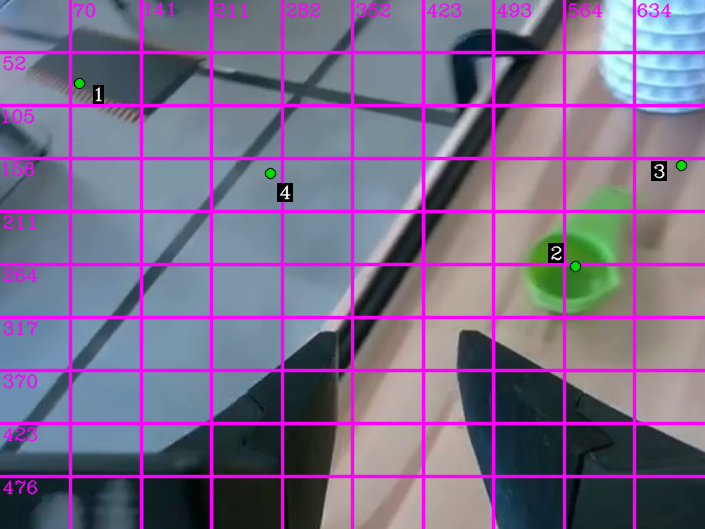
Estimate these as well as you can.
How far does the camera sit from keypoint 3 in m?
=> 0.43 meters
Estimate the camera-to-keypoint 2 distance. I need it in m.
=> 0.40 meters
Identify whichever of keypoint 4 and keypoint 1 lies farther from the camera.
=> keypoint 1
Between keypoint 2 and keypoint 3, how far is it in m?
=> 0.14 meters
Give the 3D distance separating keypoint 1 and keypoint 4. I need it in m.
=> 1.88 meters
